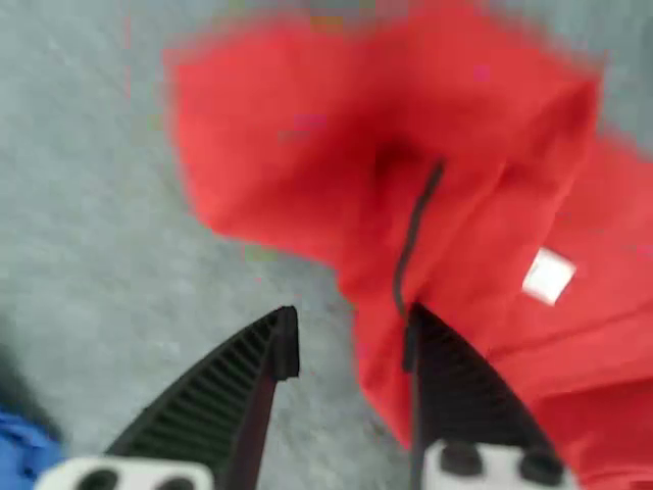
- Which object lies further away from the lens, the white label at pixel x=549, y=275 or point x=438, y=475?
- That's the white label at pixel x=549, y=275.
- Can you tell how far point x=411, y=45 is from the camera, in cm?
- 15.4 cm or so.
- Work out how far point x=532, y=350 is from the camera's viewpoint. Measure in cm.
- It's about 17.7 cm away.
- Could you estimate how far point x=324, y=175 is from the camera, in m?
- Its depth is about 0.165 m.
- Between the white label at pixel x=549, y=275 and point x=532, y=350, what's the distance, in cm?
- Approximately 3.1 cm.
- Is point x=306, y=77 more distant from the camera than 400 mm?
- No.
